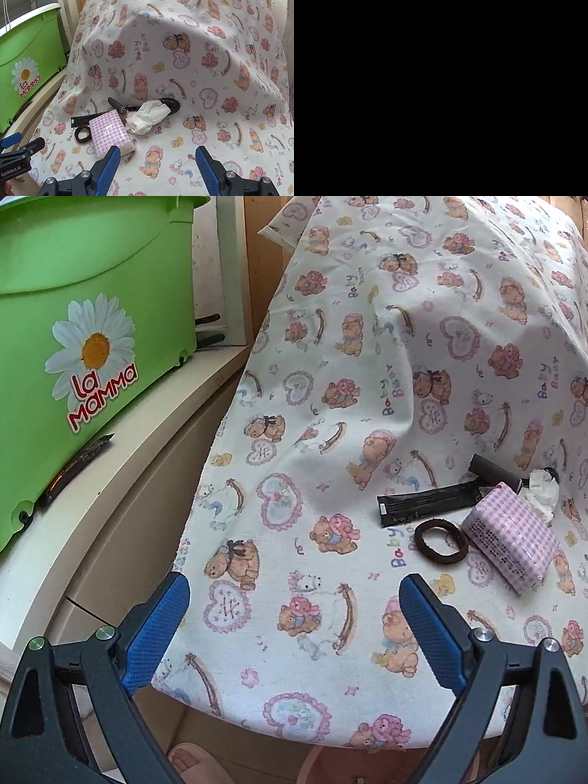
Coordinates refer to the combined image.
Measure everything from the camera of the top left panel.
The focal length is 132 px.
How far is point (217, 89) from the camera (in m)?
0.193
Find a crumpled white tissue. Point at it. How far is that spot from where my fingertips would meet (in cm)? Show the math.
Where the fingertips would meet: pixel (159, 149), depth ≈ 12.9 cm
Crumpled white tissue: pixel (146, 117), depth ≈ 19.5 cm
Forward = object depth - fingertip depth = 19.5 - 12.9 = 6.6 cm
Right of the fingertips ≈ -1.8 cm
Down from the fingertips ≈ -3.0 cm
Straight-line distance = √(forward² + right² + down²) = √(6.6² + (-1.8)² + (-3.0)²) = 7.5 cm
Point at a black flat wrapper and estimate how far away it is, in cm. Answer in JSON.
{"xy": [83, 120], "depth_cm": 22.7}
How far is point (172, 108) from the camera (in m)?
0.210
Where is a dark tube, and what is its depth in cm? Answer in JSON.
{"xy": [117, 104], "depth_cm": 20.9}
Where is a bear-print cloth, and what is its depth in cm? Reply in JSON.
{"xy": [201, 88], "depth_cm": 19.4}
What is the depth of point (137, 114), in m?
0.202
